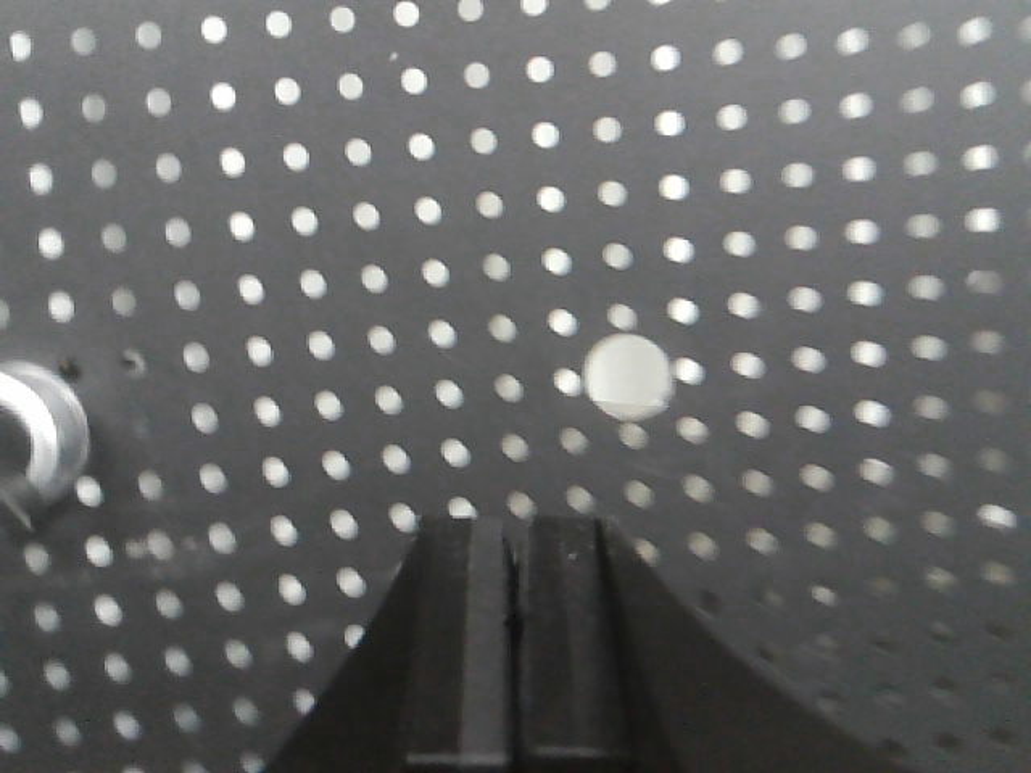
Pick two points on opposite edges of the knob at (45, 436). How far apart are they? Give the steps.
Real span ~ 3.3 cm
Edges: (45, 369), (45, 508)
Span in the image = 508 - 369 = 139 px
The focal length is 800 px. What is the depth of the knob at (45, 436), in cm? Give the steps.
Distance from the camera = focal length * real span / span in the image = 800 * 3.3 / 139 = 19.0 cm
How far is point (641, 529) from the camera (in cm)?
19.0
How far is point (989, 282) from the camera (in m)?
0.181
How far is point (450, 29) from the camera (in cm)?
19.2
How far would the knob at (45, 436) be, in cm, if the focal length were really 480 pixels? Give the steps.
Distance from the camera = focal length * real span / span in the image = 480 * 3.3 / 139 = 11.4 cm
